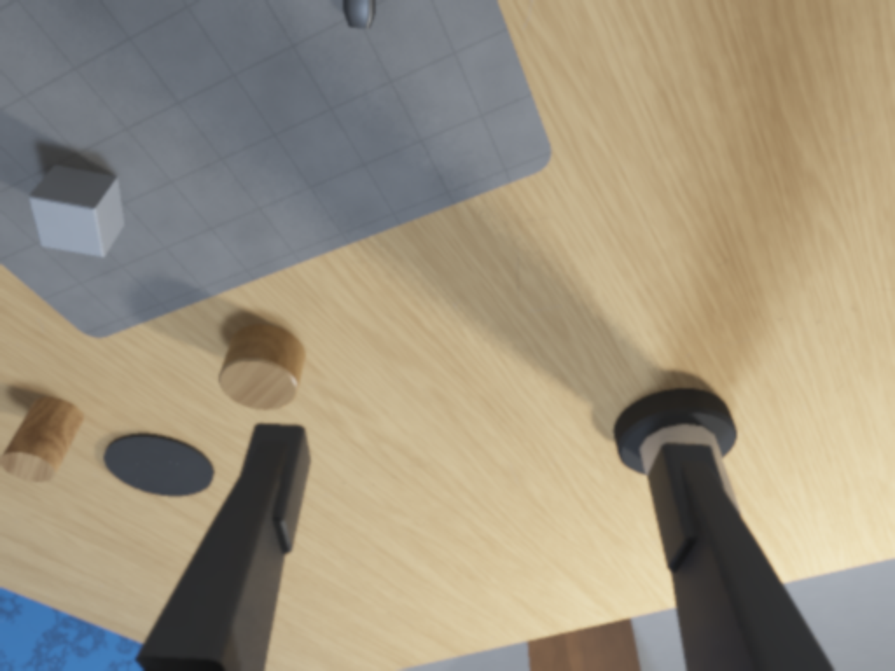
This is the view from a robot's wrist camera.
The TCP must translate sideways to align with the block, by 20.4 cm to the left.
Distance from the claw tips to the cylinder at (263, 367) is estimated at 30.2 cm.
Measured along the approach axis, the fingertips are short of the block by 19.4 cm.
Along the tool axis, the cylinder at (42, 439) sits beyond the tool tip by 18.7 cm.
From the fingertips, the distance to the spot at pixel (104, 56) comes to 28.9 cm.
